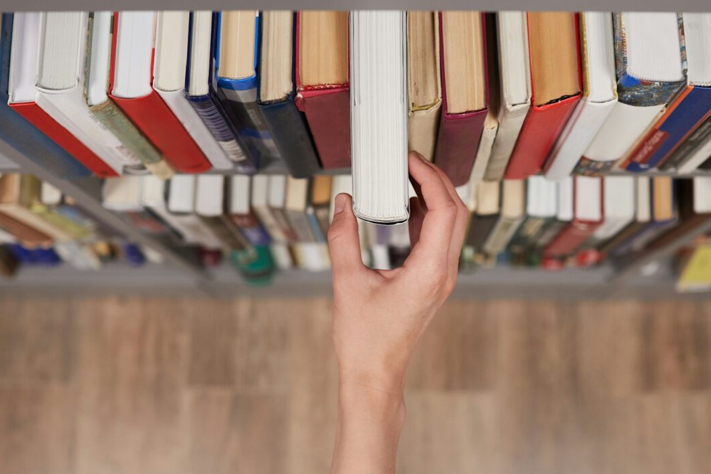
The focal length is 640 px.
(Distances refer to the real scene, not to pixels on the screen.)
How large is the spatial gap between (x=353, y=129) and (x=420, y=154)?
0.12m

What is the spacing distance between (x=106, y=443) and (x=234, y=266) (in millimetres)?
730

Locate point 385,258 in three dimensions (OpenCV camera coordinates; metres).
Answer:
(0.07, 0.05, 1.49)

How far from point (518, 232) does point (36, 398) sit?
1573mm

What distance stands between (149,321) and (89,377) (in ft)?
0.79

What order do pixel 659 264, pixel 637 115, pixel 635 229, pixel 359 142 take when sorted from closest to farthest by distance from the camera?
pixel 359 142 → pixel 637 115 → pixel 635 229 → pixel 659 264

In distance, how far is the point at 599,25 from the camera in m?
0.65

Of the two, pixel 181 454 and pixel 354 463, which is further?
pixel 181 454

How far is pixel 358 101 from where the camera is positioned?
1.91ft

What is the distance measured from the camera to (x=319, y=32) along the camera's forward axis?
649 millimetres

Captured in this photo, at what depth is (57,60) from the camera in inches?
27.3

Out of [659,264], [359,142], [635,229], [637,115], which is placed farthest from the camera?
[659,264]

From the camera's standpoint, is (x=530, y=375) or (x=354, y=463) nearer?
(x=354, y=463)

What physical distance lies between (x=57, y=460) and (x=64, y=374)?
0.25 m

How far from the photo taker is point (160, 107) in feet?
2.35

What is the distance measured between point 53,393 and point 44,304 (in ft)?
0.89

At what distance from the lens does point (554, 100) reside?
0.66 m

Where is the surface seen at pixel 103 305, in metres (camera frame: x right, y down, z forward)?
(-0.77, 0.21, 2.03)

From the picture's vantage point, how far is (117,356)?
200cm

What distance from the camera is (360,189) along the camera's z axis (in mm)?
579

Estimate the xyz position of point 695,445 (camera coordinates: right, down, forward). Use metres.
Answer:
(1.00, 0.62, 1.84)

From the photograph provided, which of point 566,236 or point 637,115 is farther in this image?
point 566,236

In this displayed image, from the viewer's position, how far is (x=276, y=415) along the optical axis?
1926 mm
